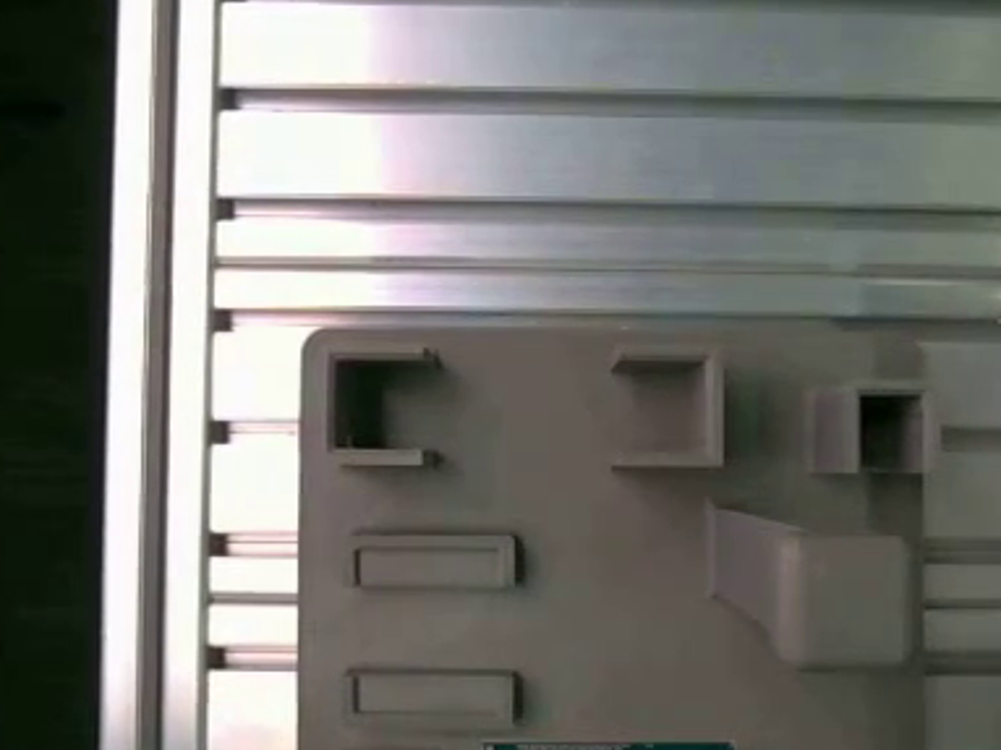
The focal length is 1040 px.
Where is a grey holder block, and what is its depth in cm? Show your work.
Location: (829, 599)
Endpoints: (793, 665), (816, 534)
Apparent size = sqrt((816 - 793)^2 + (665 - 534)^2) = 133 px
Physical size: about 2.9 cm
Distance = focal length * physical size / apparent size = 1040 * 2.9 / 133 = 22.7 cm
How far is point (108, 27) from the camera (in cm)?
121.0
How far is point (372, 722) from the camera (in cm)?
34.7
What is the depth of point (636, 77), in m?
0.372
